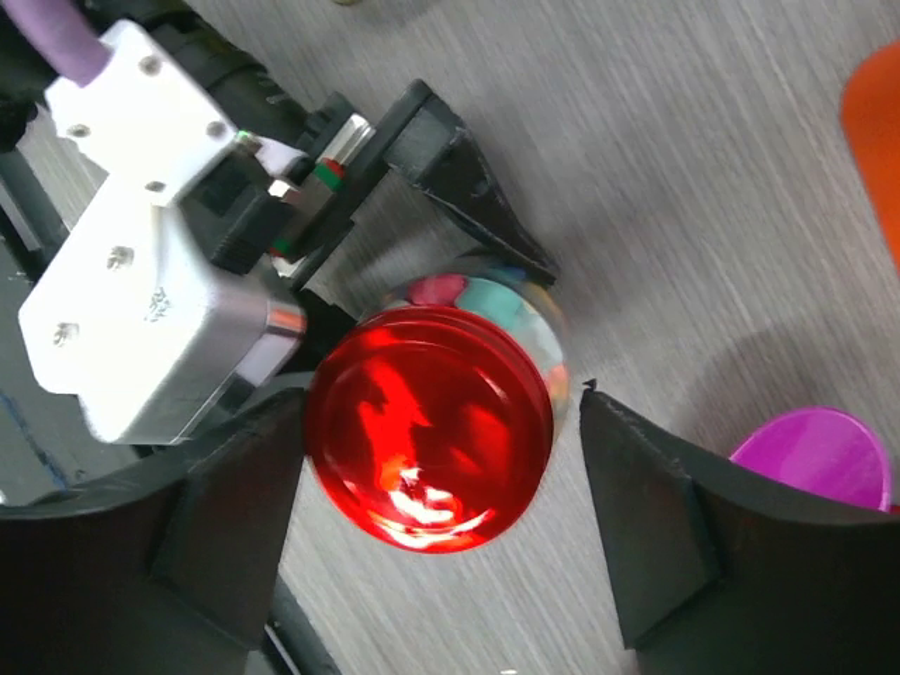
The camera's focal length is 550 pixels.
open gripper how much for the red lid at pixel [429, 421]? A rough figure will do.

60 mm

